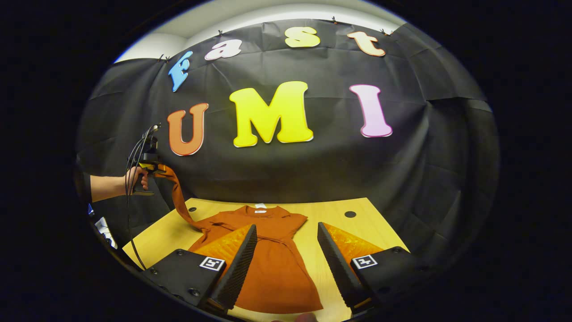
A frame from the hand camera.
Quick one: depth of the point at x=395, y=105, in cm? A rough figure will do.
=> I'd say 51 centimeters.
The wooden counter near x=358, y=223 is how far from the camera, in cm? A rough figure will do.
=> Looks like 48 centimeters.
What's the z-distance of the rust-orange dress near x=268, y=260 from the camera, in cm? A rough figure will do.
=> Roughly 33 centimeters.
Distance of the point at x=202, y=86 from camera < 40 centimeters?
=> No
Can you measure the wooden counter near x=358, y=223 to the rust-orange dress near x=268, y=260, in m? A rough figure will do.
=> Roughly 0.38 meters.
